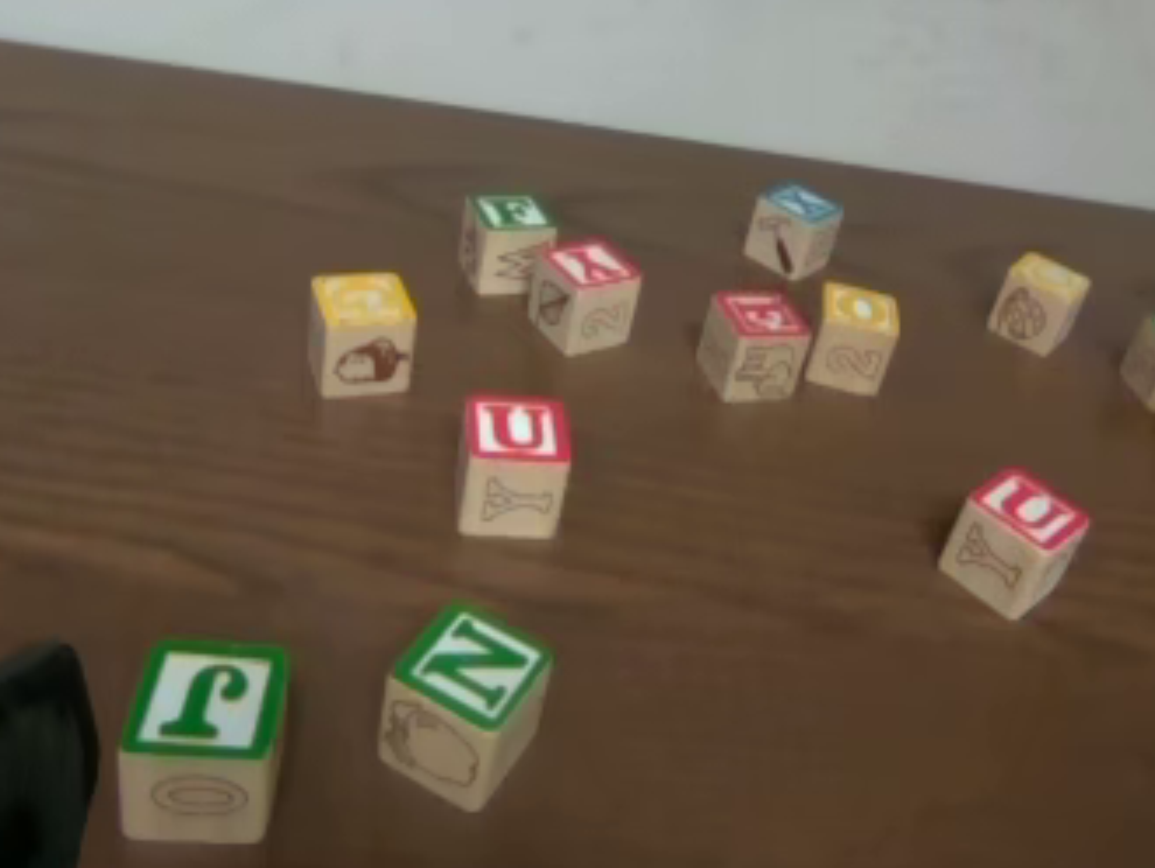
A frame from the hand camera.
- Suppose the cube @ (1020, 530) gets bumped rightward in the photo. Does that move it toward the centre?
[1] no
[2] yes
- [1] no
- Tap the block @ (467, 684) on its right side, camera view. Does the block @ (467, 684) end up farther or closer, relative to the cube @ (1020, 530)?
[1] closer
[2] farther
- [2] farther
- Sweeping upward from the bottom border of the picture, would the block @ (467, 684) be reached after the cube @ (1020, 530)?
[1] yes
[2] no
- [2] no
